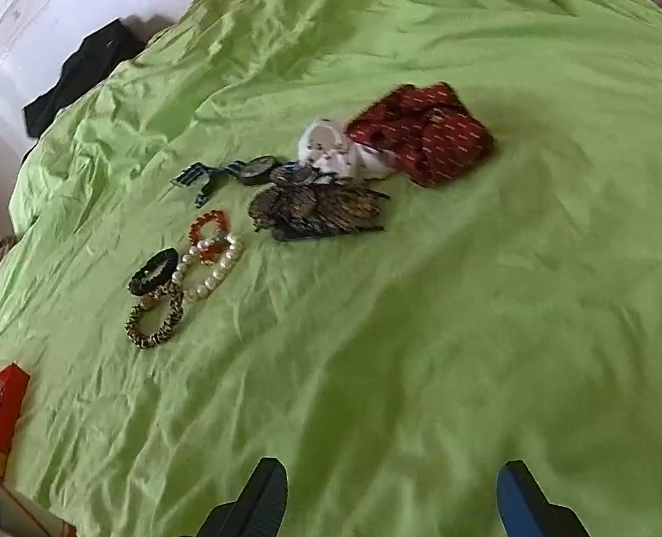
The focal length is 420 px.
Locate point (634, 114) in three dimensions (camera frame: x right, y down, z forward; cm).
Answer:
(19.5, -11.9, 21.3)

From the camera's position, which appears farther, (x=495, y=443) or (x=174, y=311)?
(x=174, y=311)

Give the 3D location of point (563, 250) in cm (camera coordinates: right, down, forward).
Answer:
(11.1, -1.3, 17.9)

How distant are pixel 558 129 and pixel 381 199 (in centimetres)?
13.1

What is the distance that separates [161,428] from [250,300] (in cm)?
10.1

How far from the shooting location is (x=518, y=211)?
207mm

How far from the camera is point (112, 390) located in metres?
0.287

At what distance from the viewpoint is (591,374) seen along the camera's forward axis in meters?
0.132

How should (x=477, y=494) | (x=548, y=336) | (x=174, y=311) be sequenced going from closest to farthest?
(x=477, y=494) → (x=548, y=336) → (x=174, y=311)

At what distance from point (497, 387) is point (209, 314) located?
0.204m

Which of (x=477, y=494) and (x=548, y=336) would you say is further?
(x=548, y=336)

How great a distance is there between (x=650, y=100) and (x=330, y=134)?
0.771 feet

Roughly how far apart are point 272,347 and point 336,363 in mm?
55

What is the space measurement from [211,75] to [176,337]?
41.1 centimetres

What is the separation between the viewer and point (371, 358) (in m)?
0.185

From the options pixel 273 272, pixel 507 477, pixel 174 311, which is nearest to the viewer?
pixel 507 477

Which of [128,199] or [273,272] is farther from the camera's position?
[128,199]

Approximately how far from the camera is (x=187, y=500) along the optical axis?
17.6 centimetres

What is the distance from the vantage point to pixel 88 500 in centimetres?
21.7

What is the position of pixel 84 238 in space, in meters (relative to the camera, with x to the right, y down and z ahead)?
(-0.389, -0.067, 0.572)

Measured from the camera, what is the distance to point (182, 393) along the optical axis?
0.244 m

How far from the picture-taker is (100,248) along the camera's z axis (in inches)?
19.24

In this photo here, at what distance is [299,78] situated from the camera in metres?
0.504
